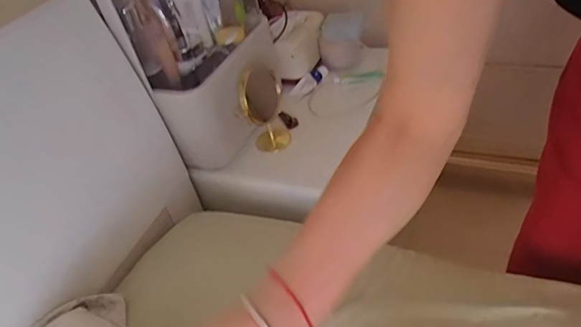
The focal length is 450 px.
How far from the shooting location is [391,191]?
38.6 cm

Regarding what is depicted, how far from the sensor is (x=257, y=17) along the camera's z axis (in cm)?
90.0

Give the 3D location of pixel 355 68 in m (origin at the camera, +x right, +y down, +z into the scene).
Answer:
(0.141, -0.207, 0.974)

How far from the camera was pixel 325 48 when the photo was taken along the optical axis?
997mm

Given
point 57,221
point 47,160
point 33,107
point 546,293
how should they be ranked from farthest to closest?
1. point 57,221
2. point 47,160
3. point 33,107
4. point 546,293

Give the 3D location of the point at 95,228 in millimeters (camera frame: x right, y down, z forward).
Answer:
(-449, 150, 1032)

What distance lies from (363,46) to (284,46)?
17.9 centimetres

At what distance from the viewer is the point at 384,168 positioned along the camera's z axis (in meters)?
0.39

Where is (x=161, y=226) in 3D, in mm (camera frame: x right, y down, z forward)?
(-218, 106, 757)

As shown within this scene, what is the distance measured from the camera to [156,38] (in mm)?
872

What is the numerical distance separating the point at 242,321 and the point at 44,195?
0.68m

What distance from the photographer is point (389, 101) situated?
380mm

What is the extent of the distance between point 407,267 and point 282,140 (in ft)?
1.16

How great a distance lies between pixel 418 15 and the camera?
317 millimetres

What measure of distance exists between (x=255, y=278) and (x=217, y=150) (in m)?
0.23

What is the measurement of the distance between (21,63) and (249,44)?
370 millimetres

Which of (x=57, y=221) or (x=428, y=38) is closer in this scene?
(x=428, y=38)

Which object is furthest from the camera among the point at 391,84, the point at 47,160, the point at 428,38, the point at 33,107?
the point at 47,160

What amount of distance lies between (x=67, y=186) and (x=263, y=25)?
20.17 inches

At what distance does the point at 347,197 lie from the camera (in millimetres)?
382

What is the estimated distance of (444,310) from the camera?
555 mm

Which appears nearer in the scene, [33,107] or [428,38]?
[428,38]

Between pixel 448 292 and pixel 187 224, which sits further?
pixel 187 224
